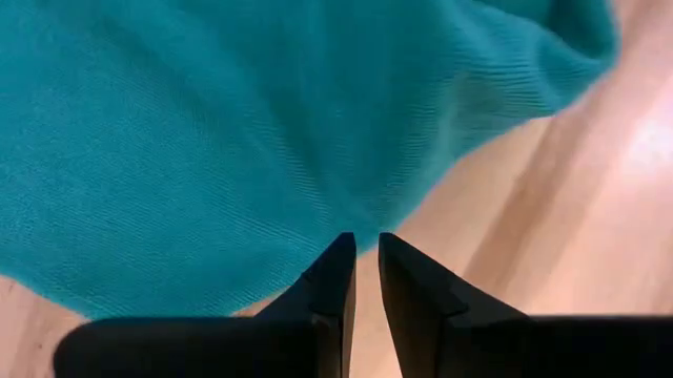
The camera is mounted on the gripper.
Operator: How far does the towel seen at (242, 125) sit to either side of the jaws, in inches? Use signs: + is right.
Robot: -1.9
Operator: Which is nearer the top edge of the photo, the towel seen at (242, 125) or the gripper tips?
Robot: the towel seen at (242, 125)
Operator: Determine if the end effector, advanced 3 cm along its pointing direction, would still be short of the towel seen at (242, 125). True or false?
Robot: true
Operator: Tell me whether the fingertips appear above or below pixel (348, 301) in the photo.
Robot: above
